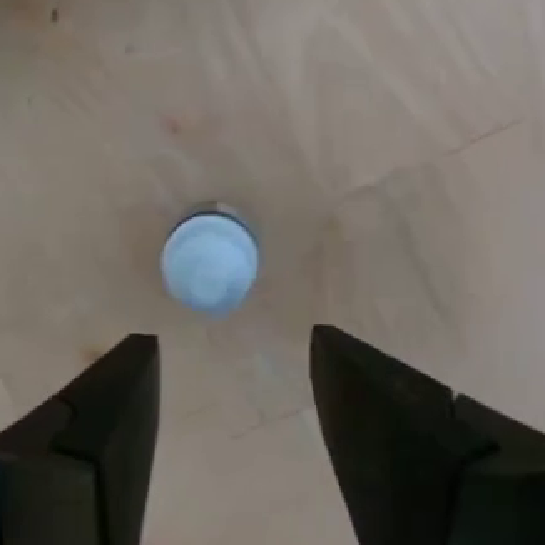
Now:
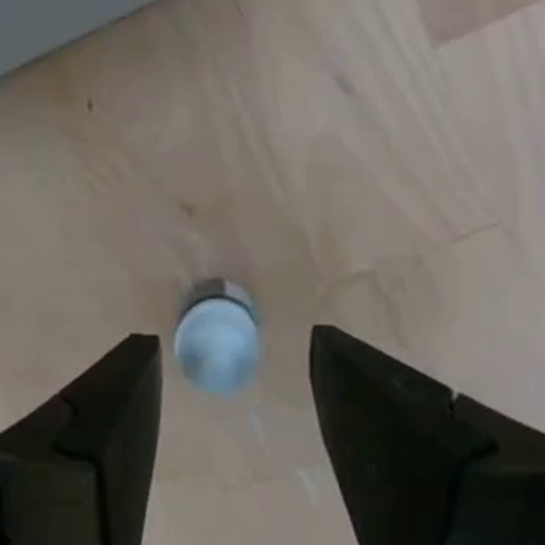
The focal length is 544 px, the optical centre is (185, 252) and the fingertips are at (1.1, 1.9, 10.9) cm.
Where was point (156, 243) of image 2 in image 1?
[139, 166]
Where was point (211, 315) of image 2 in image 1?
[203, 231]
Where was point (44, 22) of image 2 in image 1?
out of view
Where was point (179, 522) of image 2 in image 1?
[182, 471]
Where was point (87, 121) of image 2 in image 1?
[53, 34]
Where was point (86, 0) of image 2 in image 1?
out of view
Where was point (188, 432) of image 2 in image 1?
[186, 372]
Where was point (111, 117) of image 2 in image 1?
[79, 28]
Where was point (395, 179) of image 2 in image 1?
[401, 79]
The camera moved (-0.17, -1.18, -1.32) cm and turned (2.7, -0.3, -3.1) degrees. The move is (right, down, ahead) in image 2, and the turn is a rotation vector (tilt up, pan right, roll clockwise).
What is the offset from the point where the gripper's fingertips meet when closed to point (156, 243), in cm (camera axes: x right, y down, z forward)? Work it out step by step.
Match in image 1: (139, 166)
Lens distortion: small
With the camera's turn undone = (139, 166) rotated by (-2.7, 0.3, 3.1) degrees = (146, 190)
Shift in y = 190 - 243 = -53 px
Pixels from centre = 190 - 252 = -62 px
Depth = (focal length × move down - pixels from centre × move ahead) / shift = (544 × (-1.18) - (-62) × (-1.32)) / (-53) = (-641.92 - 81.84) / (-53) = -723.76 / (-53) = 13.7 cm
Right of the camera = (x - centre x) × depth / focal length = (156 - 185) × 13.7 / 544 = -0.7 cm
Down from the camera = (y - centre y) × depth / focal length = (243 - 252) × 13.7 / 544 = -0.2 cm
Offset = (right, down, depth) - fingertips = (-0.7, -0.2, 13.7) - (1.1, 1.9, 10.9) = (-1.8, -2.1, 2.8) cm
Is that point where the fingertips would close? no
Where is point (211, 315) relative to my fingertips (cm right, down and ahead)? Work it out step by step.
Match in image 1: (203, 231)
Lens distortion: small
With the camera's turn undone = (203, 231) rotated by (-2.7, 0.3, 3.1) degrees = (206, 258)
Shift in y = 258 - 315 = -57 px
Pixels from centre = 258 - 252 = 6 px
Depth = (focal length × move down - pixels from centre × move ahead) / shift = (544 × (-1.18) - 6 × (-1.32)) / (-57) = (-641.92 - (-7.92)) / (-57) = -634 / (-57) = 11.1 cm
Right of the camera = (x - centre x) × depth / focal length = (211 - 185) × 11.1 / 544 = 0.5 cm
Down from the camera = (y - centre y) × depth / focal length = (315 - 252) × 11.1 / 544 = 1.3 cm
Offset = (right, down, depth) - fingertips = (0.5, 1.3, 11.1) - (1.1, 1.9, 10.9) = (-0.6, -0.6, 0.2) cm
Is that point where the fingertips would close? yes
